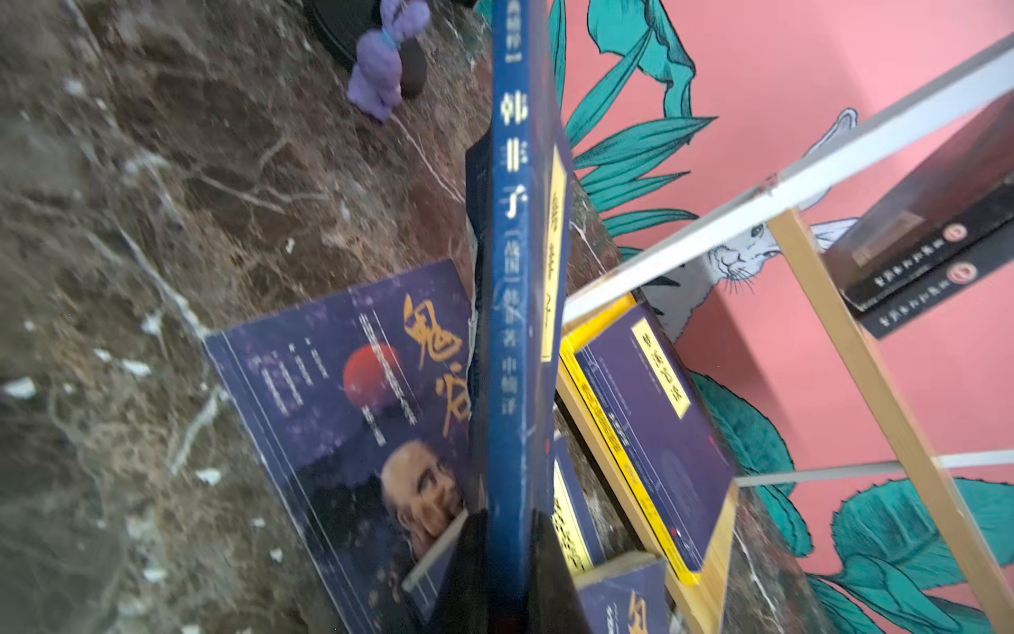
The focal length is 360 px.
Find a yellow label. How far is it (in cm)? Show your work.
Location: (674, 390)
Edge pixels: (637, 322), (685, 412)
Apparent size = √((685 - 637)² + (412 - 322)²) = 102 px
Physical size ≈ 9.4 cm
Depth = focal length × physical size / apparent size = 360 × 9.4 / 102 = 33.2 cm
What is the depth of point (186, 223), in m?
0.19
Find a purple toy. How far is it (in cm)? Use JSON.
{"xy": [375, 86], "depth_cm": 28.7}
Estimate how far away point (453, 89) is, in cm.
41.7
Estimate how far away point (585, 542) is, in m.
0.26
